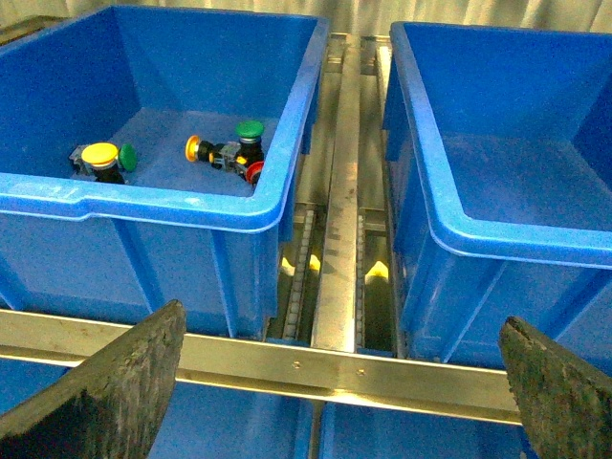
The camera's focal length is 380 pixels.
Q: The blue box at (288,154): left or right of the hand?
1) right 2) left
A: 2
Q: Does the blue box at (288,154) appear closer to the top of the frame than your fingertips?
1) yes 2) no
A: 1
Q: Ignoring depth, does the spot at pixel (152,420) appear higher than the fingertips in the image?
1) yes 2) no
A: 2
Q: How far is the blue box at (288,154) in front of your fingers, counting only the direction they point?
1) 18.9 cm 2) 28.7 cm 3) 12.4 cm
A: 1
